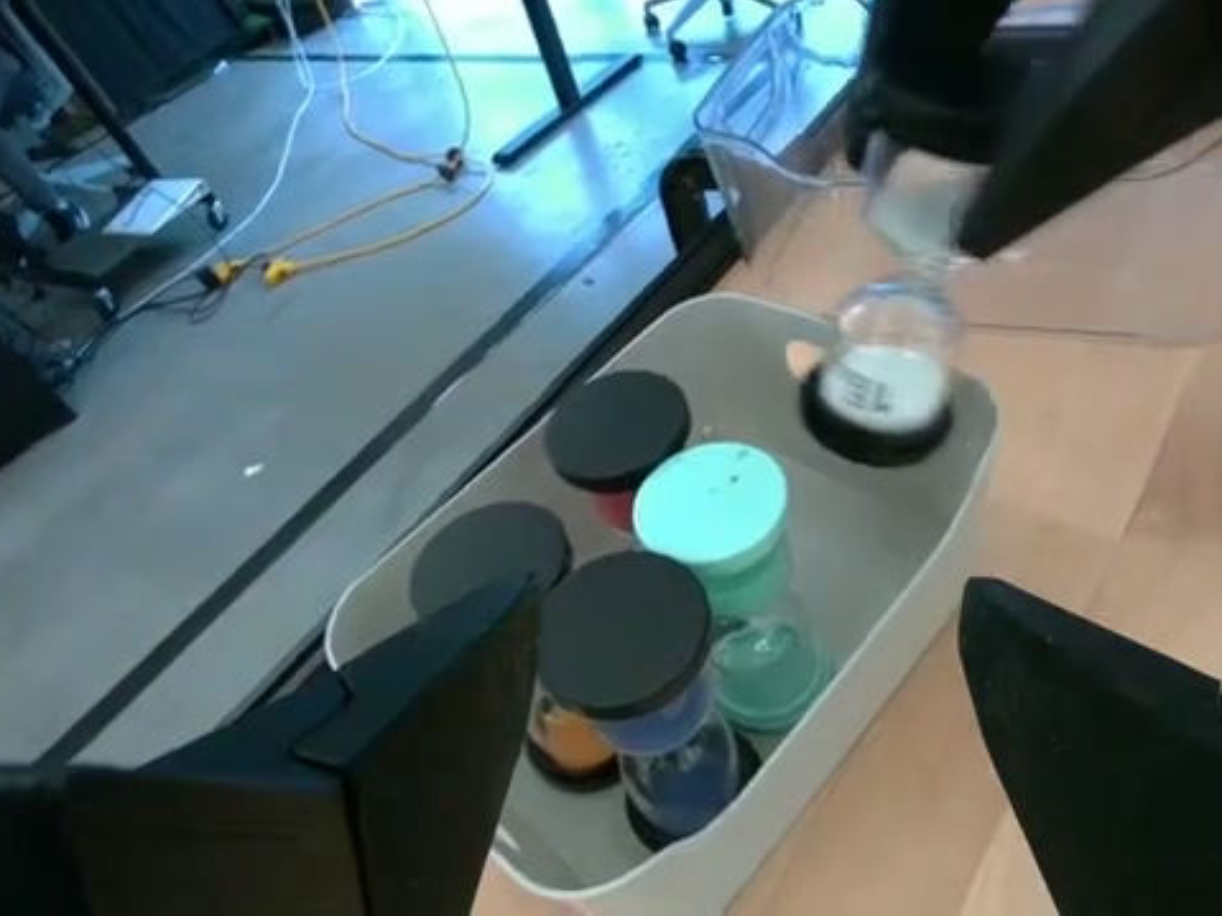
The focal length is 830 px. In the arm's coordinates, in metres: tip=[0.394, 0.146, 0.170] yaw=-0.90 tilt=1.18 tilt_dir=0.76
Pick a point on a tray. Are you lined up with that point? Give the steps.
Tray: pixel (881, 521)
Going straight down, the gripper lands: below the picture
Error right in the picture ≈ 0.038 m
Error up in the picture ≈ 0.161 m
Picture right, in the arm's axes = (cos(yaw), sin(yaw)) = (cos(-0.90), sin(-0.90)) = (0.622, -0.783)
Picture up, in the arm's axes = (-sin(yaw), cos(yaw)) = (0.783, 0.622)
Move = error right × picture right + error up × picture up = 0.038 × (0.622, -0.783) + 0.161 × (0.783, 0.622) = (0.150, 0.070) m
New position = tip + move = (0.394, 0.146) + (0.150, 0.070) = (0.544, 0.216) m
Length of the move = √(0.150² + 0.070²) = 0.166 m
Lined up (within 0.02 m)? 0.166 ≥ 0.02, so no
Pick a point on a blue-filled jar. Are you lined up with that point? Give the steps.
Blue-filled jar: pixel (626, 634)
Going straight down, the gripper lands: below the picture
Error right in the picture ≈ -0.038 m
Error up in the picture ≈ 0.053 m
Picture right, in the arm's axes = (cos(yaw), sin(yaw)) = (cos(-0.90), sin(-0.90)) = (0.622, -0.783)
Picture up, in the arm's axes = (-sin(yaw), cos(yaw)) = (0.783, 0.622)
Move = error right × picture right + error up × picture up = -0.038 × (0.622, -0.783) + 0.053 × (0.783, 0.622) = (0.018, 0.063) m
New position = tip + move = (0.394, 0.146) + (0.018, 0.063) = (0.412, 0.209) m
Length of the move = √(0.018² + 0.063²) = 0.066 m
Lined up (within 0.02 m)? 0.066 ≥ 0.02, so no
